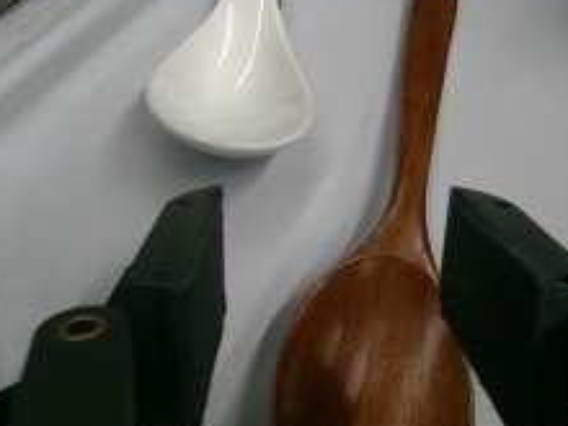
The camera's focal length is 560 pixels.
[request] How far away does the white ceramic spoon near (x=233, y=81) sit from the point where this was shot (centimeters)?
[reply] 15.2
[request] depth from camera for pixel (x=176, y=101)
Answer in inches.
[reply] 5.5
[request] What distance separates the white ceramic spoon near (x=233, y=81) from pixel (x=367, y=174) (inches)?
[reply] 1.8
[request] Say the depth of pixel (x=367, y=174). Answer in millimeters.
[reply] 157
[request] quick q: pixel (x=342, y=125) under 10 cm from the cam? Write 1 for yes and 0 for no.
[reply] 0
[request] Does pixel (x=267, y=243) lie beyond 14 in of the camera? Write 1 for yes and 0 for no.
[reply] 0
